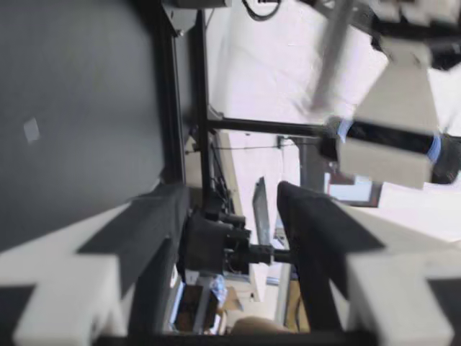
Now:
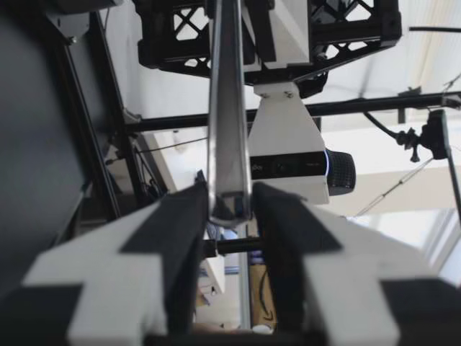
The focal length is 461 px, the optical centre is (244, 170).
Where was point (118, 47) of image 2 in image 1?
[214, 45]
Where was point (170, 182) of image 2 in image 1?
[234, 182]
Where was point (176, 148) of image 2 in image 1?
[246, 150]
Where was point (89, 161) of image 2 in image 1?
[171, 148]
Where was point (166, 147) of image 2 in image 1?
[237, 148]
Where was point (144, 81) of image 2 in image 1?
[230, 82]
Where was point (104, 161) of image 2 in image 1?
[184, 151]
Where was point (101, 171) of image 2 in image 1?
[180, 160]
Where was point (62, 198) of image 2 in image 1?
[143, 178]
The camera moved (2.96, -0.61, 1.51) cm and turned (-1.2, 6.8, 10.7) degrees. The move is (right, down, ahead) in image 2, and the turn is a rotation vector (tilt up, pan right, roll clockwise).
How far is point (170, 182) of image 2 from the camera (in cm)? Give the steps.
Match in image 1: (234, 182)
Lens distortion: small
Without the rotation = (234, 182) rotated by (1.2, -6.8, -10.7) degrees = (181, 179)
Parallax in x = 181 - 170 = 11 px
Pixels from centre = 181 - 244 = -63 px
Depth = (focal length * move right - pixels from centre * move ahead) / parallax = (461 * 2.96 - (-63) * 1.51) / 11 = (1364.56 - (-95.13)) / 11 = 1459.69 / 11 = 132.7 cm
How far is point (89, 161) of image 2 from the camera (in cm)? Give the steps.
Match in image 1: (171, 148)
Lens distortion: small
Without the rotation = (171, 148) rotated by (1.2, -6.8, -10.7) degrees = (110, 157)
Parallax in x = 110 - 89 = 21 px
Pixels from centre = 110 - 244 = -134 px
Depth = (focal length * move right - pixels from centre * move ahead) / parallax = (461 * 2.96 - (-134) * 1.51) / 21 = (1364.56 - (-202.34)) / 21 = 1566.9 / 21 = 74.6 cm
